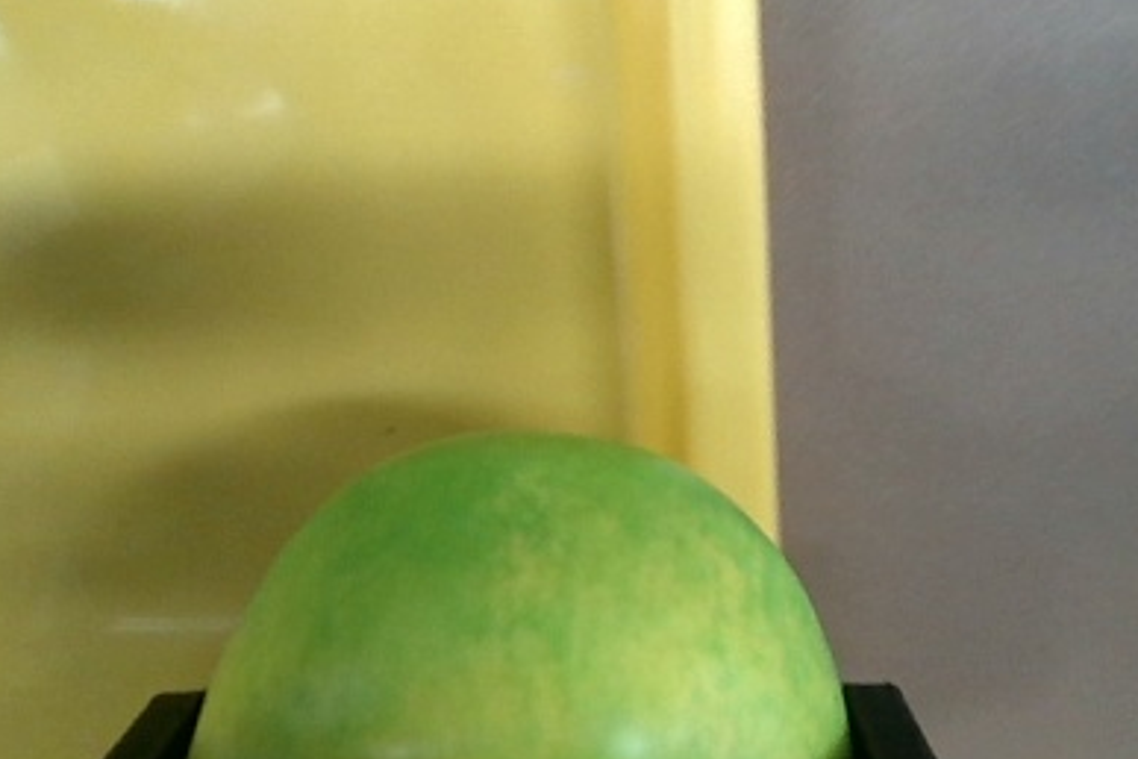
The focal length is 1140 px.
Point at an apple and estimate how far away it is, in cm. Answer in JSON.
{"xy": [524, 725], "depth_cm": 11.2}
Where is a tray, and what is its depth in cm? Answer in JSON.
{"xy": [701, 33], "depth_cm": 16.8}
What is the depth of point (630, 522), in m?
0.13
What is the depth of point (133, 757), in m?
0.13
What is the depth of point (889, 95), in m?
0.20
